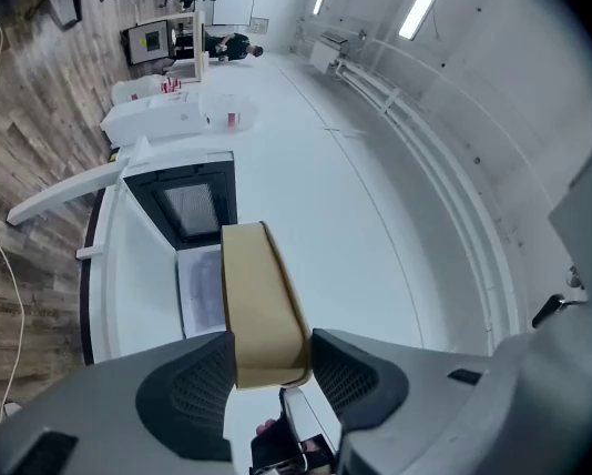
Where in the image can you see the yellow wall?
(256, 305)

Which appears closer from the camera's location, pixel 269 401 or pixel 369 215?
pixel 269 401

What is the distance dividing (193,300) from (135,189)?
1.419 feet

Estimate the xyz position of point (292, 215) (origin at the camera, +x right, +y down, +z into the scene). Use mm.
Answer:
(-25, -147, 1125)

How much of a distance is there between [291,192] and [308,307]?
79.8 cm

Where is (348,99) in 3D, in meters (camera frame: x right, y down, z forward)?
(1.009, -2.521, 2.554)

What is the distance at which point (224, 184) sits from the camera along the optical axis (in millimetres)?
358

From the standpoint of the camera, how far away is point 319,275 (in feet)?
3.278

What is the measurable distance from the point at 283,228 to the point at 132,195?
0.835m

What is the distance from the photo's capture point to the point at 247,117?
1.308 metres

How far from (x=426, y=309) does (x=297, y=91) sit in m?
3.164

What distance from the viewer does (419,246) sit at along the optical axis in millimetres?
1403

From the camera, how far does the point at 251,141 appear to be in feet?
4.416

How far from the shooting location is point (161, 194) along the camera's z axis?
31.9 cm

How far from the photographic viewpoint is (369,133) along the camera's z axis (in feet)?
6.771

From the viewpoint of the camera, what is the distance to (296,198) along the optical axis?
120.1 centimetres

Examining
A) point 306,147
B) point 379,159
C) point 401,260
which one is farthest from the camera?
point 379,159

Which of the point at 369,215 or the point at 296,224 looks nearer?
the point at 296,224
